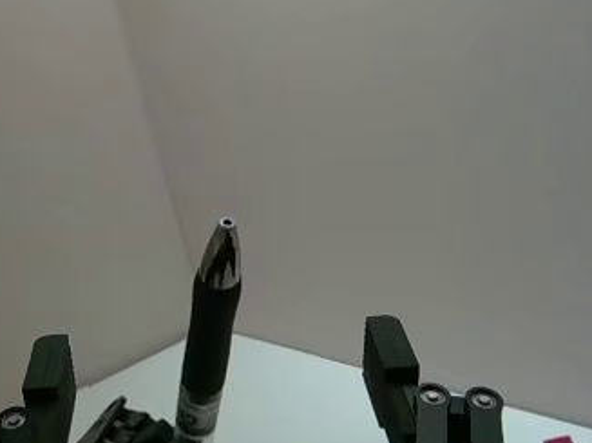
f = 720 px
The depth of the point at [531, 129] is 57 cm.
Taking depth into account, the point at [531, 129] and the point at [118, 340] are 56 cm apart.
The Euclidean distance from the point at [290, 122] to the point at [433, 89] measures 17 cm.
